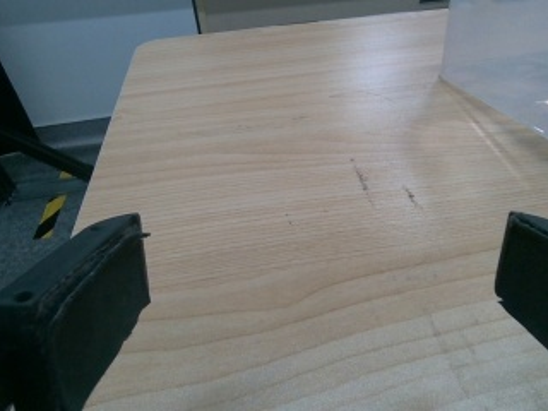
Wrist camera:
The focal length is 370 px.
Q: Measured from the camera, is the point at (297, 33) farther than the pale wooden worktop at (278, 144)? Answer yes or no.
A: Yes
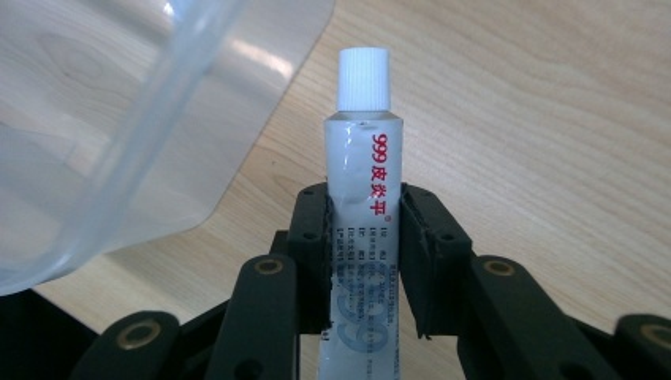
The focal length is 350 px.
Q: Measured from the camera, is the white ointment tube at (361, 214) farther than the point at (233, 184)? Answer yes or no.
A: No
